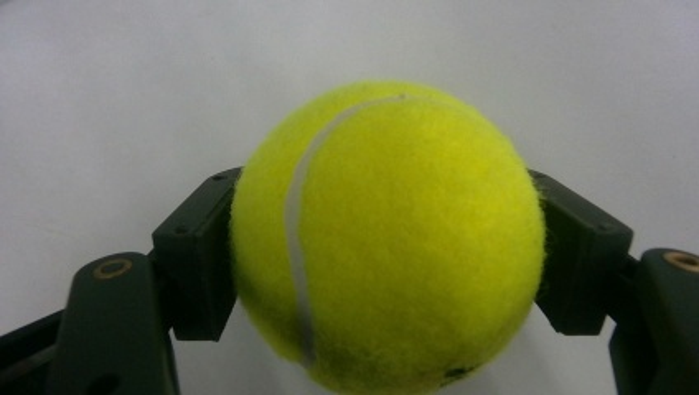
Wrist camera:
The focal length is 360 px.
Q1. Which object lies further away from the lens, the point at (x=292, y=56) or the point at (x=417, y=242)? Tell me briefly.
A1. The more distant is the point at (x=292, y=56).

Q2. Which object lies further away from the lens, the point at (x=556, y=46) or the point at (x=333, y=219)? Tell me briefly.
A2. The more distant is the point at (x=556, y=46).

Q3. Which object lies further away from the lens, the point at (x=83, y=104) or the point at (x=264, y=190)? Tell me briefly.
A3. The more distant is the point at (x=83, y=104).

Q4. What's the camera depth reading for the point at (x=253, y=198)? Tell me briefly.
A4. It's about 7.1 centimeters away.

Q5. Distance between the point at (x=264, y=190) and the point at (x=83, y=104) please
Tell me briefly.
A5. It's about 9.6 centimeters.

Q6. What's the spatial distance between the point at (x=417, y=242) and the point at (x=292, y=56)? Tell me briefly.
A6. It's about 8.7 centimeters.

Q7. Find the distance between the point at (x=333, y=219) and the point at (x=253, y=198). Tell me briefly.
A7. Roughly 1.9 centimeters in a straight line.

